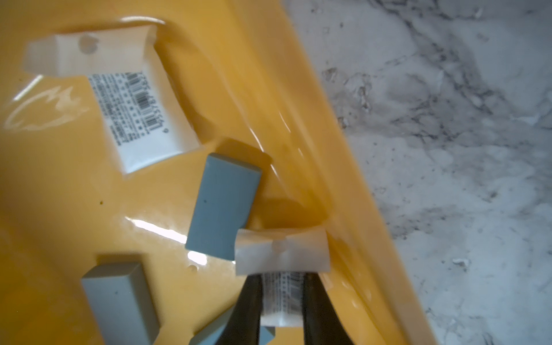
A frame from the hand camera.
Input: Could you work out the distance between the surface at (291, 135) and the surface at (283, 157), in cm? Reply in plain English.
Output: I get 1.0 centimeters.
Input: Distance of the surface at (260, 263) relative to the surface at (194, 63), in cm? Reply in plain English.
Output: roughly 8.5 centimeters
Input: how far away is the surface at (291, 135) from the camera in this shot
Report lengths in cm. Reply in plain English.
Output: 9.0 centimeters or so.
